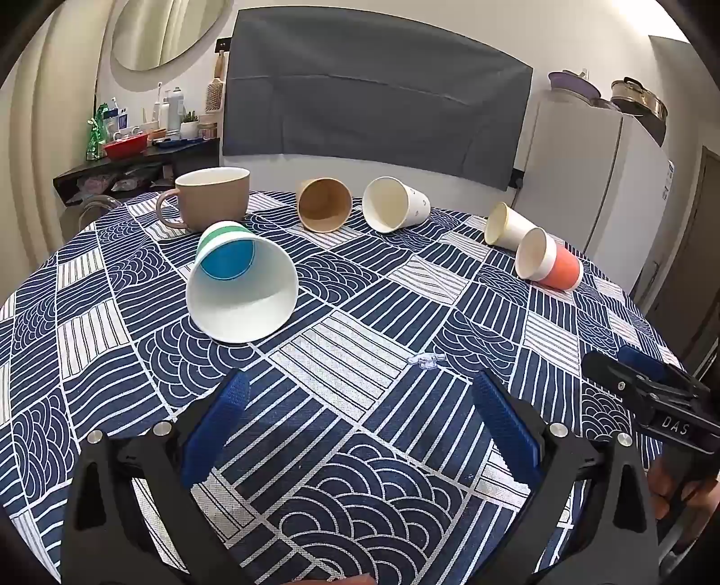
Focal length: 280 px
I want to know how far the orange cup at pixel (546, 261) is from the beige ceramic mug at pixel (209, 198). 408 mm
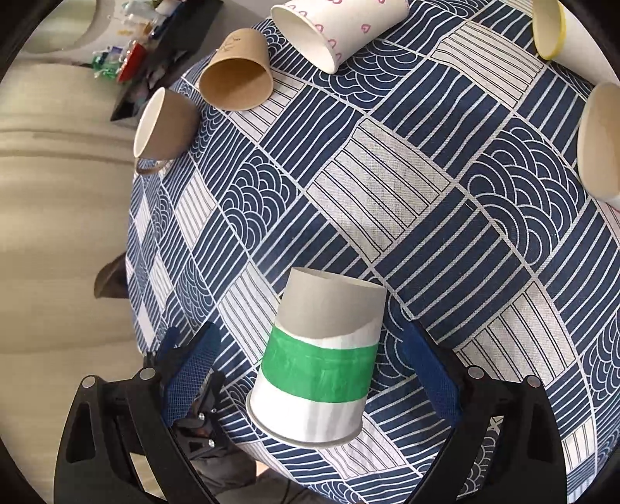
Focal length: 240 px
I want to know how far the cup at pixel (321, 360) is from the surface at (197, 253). 206 mm
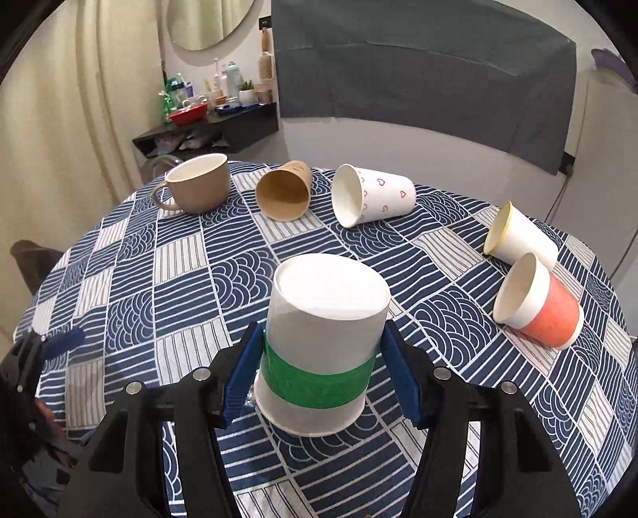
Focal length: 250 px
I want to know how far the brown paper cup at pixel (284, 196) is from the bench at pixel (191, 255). 146 mm
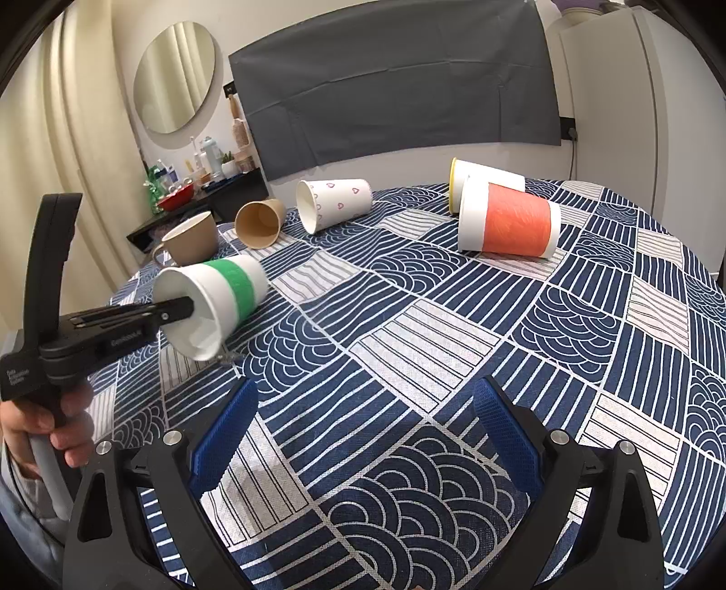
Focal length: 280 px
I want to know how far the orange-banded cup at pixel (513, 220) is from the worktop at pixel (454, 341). 116 mm
